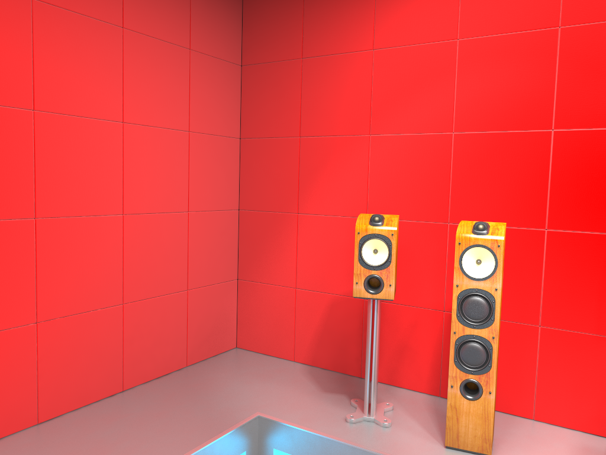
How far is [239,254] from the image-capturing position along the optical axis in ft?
12.3

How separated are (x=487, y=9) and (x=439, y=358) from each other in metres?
1.91

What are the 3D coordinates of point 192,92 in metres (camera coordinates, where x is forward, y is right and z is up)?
(3.26, -0.69, 0.84)

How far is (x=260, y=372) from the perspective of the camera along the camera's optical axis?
10.9ft

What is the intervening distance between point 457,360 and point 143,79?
2.22 m

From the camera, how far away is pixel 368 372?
2.67 meters

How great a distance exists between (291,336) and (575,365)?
5.60 ft

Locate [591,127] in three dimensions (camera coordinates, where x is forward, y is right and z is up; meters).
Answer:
(2.53, 1.39, 0.48)

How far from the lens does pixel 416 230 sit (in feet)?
9.94

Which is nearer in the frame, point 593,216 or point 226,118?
point 593,216

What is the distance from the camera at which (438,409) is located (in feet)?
9.36

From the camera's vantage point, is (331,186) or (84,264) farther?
(331,186)

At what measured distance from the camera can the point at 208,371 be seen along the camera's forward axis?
10.9ft

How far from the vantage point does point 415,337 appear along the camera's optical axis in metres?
3.07

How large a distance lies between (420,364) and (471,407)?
2.30 feet

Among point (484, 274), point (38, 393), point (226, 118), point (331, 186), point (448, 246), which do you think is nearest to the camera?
point (484, 274)

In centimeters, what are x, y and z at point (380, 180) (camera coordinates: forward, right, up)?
(313, 46, 28)

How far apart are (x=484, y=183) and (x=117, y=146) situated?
1983 mm

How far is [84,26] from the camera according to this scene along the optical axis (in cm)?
261

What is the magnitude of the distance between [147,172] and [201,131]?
518mm

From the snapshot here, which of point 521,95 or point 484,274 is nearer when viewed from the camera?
point 484,274

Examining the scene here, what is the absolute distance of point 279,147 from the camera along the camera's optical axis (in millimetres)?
3509

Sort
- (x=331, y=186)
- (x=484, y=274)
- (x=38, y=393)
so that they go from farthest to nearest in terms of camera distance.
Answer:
(x=331, y=186), (x=38, y=393), (x=484, y=274)
